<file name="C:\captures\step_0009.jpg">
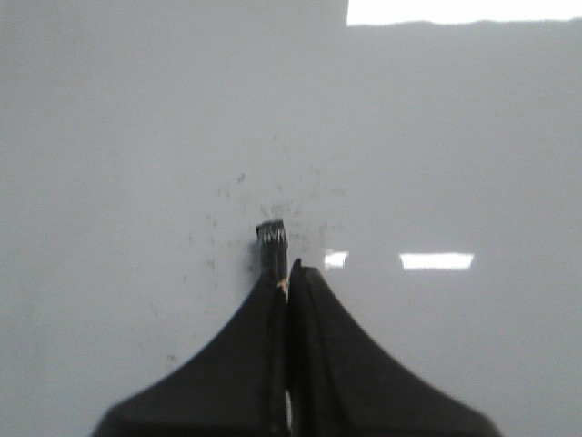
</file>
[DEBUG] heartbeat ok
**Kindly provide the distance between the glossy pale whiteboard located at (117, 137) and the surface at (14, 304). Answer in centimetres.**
That's roughly 15.0 cm.

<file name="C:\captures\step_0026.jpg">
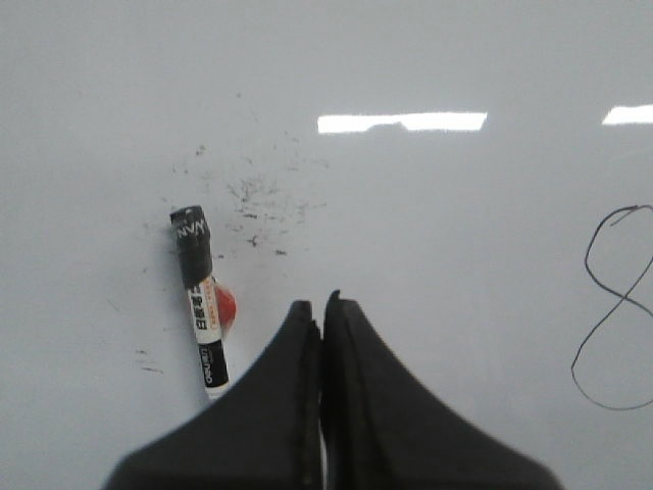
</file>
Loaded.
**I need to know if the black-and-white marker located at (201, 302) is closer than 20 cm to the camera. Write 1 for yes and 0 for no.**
0

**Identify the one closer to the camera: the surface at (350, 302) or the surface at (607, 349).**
The surface at (350, 302).

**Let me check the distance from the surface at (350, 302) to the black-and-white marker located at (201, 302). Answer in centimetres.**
About 20.0 cm apart.

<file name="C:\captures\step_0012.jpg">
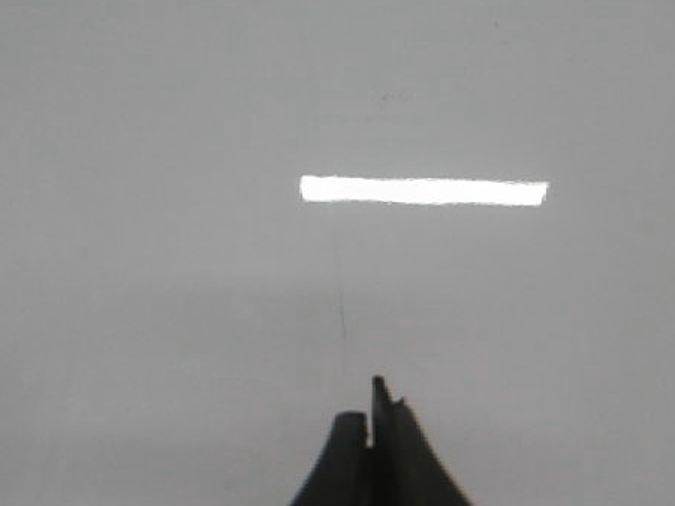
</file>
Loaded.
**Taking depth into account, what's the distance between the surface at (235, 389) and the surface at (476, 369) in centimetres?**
~10.0 cm

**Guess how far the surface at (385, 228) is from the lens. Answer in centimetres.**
That's 30.5 cm.

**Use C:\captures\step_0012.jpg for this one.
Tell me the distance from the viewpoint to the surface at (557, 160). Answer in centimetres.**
The camera is 30.4 cm from the surface at (557, 160).

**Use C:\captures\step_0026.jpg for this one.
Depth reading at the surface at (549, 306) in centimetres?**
Its depth is about 34.4 cm.

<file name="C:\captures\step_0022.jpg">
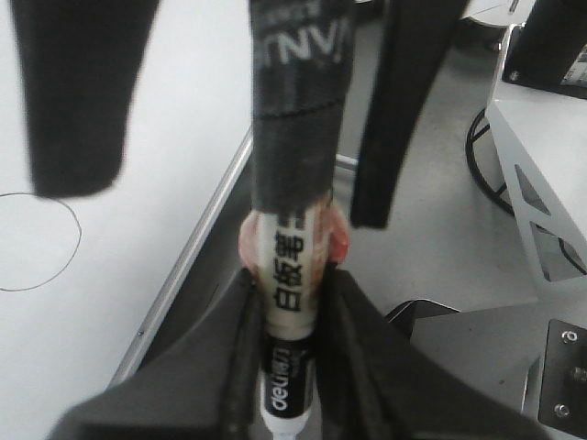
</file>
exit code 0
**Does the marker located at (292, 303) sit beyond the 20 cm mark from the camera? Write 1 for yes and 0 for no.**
0

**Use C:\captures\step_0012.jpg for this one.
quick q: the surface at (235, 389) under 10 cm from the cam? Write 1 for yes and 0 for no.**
0

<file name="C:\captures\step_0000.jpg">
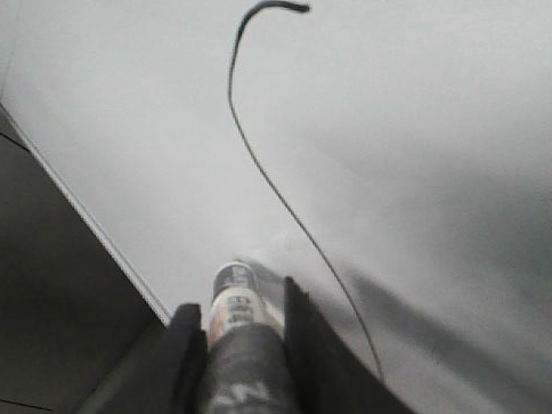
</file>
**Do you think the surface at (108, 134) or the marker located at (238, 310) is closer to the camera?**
Closer: the marker located at (238, 310)

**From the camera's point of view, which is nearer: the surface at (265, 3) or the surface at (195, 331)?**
The surface at (195, 331) is the nearer one.

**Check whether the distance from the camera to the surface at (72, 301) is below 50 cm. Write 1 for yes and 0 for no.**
0

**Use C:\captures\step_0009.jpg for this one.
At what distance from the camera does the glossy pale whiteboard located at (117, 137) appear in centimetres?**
Around 36.0 cm.

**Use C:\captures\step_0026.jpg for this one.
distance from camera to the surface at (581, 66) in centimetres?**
32.2 cm, roughly.

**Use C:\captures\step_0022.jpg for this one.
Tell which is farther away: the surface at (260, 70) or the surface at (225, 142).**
The surface at (225, 142), I'd say.

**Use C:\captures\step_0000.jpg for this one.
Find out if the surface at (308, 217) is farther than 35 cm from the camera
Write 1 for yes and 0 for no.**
0

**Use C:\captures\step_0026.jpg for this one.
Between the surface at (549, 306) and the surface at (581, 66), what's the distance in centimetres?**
It comes to 15.8 cm.

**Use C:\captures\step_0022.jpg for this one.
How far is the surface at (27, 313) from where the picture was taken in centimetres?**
Depth: 33.4 cm.

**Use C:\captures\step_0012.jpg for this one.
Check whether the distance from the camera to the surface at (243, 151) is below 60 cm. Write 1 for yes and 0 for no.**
1

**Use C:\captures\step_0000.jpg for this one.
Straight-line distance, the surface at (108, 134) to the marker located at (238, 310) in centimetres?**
Straight line: 20.7 cm.

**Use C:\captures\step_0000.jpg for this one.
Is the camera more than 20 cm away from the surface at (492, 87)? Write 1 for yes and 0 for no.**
0

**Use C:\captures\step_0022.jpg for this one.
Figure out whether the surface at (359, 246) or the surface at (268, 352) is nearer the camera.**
That would be the surface at (268, 352).

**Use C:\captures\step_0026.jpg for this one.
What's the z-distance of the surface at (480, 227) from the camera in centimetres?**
Depth: 33.4 cm.

